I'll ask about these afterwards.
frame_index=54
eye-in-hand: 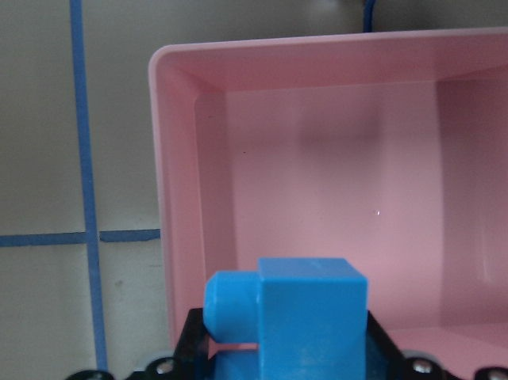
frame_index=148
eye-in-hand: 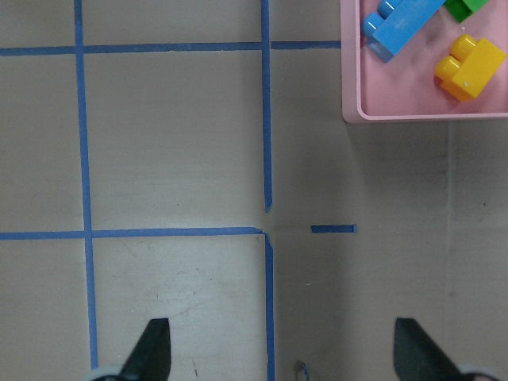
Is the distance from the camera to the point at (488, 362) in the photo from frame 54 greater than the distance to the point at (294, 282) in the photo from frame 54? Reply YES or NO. YES
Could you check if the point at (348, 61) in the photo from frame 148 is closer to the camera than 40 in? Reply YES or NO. YES
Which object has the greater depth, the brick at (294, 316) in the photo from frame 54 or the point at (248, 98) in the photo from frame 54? The point at (248, 98) in the photo from frame 54 is further.
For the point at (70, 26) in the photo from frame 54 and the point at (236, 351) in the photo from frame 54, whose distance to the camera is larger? It would be the point at (70, 26) in the photo from frame 54.
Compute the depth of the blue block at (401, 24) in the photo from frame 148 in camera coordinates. Looks like 17.2 in.
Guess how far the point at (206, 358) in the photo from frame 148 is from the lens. Around 19.8 in.
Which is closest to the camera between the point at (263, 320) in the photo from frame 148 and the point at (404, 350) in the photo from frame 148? That would be the point at (404, 350) in the photo from frame 148.
